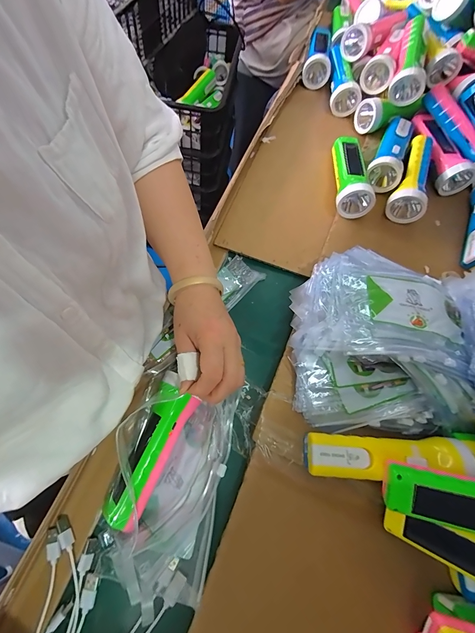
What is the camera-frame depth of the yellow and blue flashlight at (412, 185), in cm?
49.0
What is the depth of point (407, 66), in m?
0.520
